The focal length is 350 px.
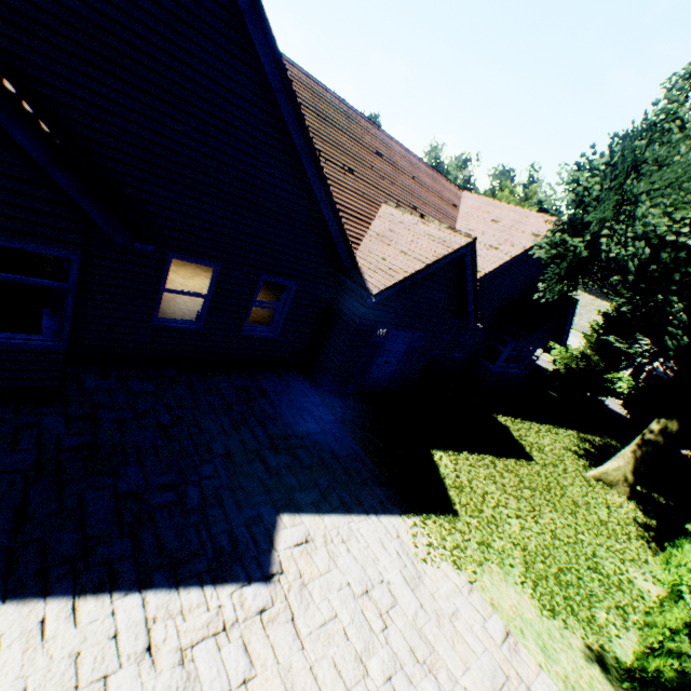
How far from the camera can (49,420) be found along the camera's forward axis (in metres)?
5.38

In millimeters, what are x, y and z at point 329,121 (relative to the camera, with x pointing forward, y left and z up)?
(10930, 495, 7087)

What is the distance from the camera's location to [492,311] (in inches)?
611

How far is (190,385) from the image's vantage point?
24.8 feet

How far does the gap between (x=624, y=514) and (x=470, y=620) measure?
8670mm

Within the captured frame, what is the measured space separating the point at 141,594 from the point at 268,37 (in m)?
7.90

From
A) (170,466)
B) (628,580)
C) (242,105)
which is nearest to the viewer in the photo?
(170,466)

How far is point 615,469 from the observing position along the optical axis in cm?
1195

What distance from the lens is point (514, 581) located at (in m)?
6.40

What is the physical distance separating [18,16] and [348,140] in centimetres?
854

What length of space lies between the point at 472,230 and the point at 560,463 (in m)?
9.75

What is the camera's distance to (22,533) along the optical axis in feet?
13.0

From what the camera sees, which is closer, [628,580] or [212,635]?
[212,635]

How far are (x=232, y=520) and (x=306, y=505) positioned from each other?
130 cm

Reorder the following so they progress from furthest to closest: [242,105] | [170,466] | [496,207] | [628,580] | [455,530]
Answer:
1. [496,207]
2. [628,580]
3. [455,530]
4. [242,105]
5. [170,466]

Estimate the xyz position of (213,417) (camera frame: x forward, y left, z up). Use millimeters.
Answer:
(6977, 2671, -1450)

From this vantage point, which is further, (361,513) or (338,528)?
(361,513)

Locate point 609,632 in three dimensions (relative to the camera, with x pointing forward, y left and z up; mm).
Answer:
(6301, -4814, -5228)

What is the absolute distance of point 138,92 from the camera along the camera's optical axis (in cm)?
530

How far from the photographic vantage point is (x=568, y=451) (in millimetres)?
13539

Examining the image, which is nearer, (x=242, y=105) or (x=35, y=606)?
(x=35, y=606)

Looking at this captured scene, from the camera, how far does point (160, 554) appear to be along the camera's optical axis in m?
4.36

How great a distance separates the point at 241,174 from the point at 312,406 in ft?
17.9
